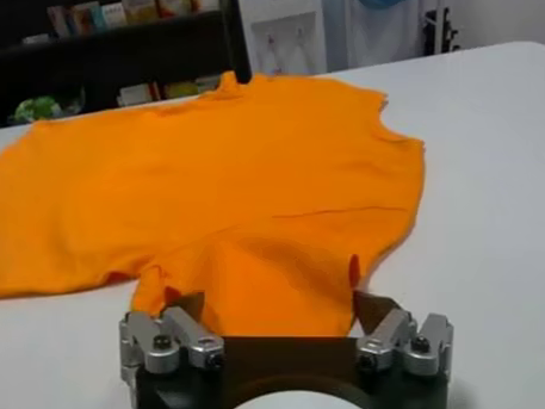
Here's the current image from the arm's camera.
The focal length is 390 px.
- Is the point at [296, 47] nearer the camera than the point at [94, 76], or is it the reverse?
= point at [296, 47]
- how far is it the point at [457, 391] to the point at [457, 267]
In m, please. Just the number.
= 0.08
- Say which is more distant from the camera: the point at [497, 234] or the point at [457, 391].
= point at [497, 234]
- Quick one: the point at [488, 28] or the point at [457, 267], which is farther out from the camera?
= point at [488, 28]
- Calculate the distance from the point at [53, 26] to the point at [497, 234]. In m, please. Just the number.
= 2.15
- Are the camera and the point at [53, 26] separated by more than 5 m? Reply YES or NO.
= NO.
